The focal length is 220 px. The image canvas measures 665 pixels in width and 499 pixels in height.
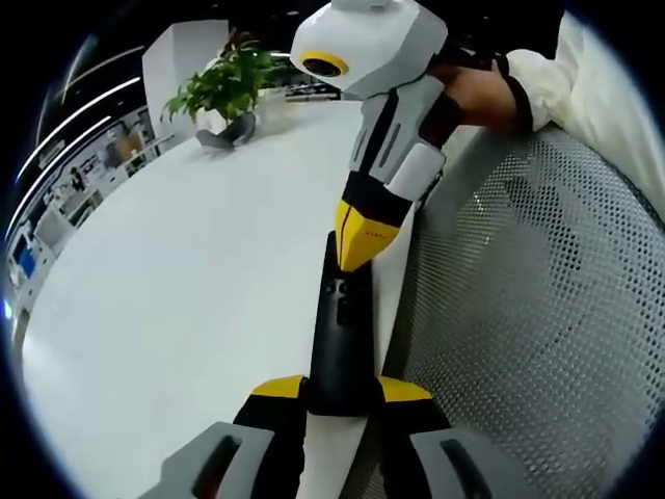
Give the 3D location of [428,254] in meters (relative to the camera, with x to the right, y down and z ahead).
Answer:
(0.071, -0.010, 0.174)

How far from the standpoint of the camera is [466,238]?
0.478 ft

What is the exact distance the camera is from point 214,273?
183mm

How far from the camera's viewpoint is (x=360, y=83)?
0.099 metres

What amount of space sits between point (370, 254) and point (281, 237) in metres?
0.110

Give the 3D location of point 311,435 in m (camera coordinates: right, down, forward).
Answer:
(-0.019, 0.098, 0.099)

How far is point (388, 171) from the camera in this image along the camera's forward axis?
0.327 ft

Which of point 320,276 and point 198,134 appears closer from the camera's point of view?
point 320,276

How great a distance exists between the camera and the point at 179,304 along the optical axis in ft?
0.521

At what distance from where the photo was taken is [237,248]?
20.4 cm

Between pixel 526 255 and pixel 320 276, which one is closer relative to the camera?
pixel 526 255

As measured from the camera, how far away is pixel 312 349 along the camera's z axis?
0.133 metres

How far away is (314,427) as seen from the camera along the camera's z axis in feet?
0.336

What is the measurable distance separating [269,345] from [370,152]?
14.6cm

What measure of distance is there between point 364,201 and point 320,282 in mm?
70

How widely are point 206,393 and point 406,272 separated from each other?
0.182 m

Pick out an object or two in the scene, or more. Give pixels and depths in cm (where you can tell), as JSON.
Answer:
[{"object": "white table", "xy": [187, 270], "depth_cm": 18.6}, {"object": "remote control", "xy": [341, 333], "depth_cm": 12.5}, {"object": "potted plant", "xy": [223, 88]}]

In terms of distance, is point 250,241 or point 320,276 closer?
point 320,276
